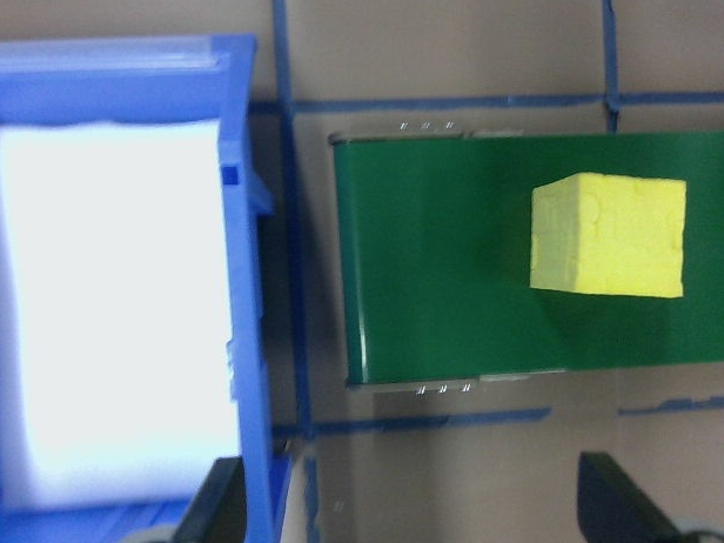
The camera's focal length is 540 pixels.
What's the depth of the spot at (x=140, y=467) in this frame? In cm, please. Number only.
36.3
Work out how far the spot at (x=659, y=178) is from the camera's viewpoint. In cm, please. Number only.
33.5
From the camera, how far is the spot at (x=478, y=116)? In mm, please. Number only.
397
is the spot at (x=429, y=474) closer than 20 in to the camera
yes
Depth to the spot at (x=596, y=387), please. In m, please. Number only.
0.407
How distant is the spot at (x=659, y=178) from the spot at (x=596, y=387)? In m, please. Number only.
0.162
